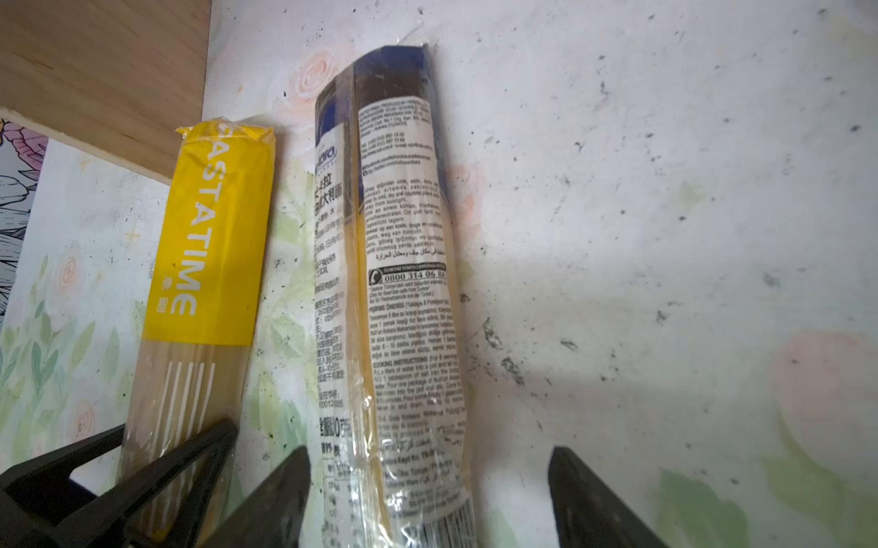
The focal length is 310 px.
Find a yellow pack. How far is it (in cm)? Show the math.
Location: (211, 244)
Edges: (196, 343), (229, 121)
Size in the image = √((229 - 196)² + (343 - 121)²) = 224 px
Physical size ≈ 14.5 cm
Depth = focal length × physical size / size in the image = 310 × 14.5 / 224 = 20.1 cm
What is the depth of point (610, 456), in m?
0.120
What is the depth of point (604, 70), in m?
0.141
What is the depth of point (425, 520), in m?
0.115
